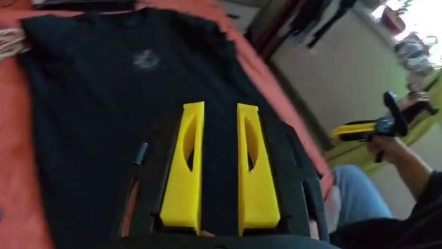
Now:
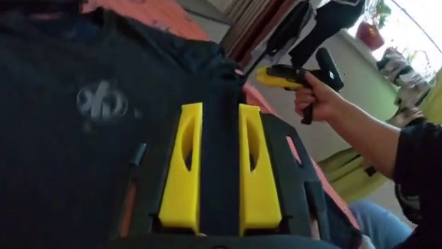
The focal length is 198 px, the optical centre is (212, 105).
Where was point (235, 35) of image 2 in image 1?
[267, 17]
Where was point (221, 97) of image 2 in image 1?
[198, 63]
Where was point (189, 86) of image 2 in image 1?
[171, 54]
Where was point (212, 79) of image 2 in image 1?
[197, 49]
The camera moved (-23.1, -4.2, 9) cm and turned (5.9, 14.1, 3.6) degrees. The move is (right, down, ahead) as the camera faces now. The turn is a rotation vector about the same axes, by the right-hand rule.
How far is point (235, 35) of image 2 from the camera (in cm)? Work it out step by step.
Match in image 1: (267, 17)
Lens distortion: too large to triangulate
Estimated depth: about 230.3 cm
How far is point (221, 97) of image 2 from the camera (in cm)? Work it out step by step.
Match in image 1: (198, 63)
Lens distortion: small
Corrected for the turn = (198, 63) rotated by (-5.9, -14.1, -3.6) degrees = (146, 85)
Shift in x = 146 - 221 = -75 px
Pixels from centre = 146 - 212 = -66 px
Depth = (focal length * move right - pixels from centre * move ahead) / shift = (198 * (-23.1) - (-66) * 9) / (-75) = (-4573.8 - (-594)) / (-75) = -3979.8 / (-75) = 53.1 cm
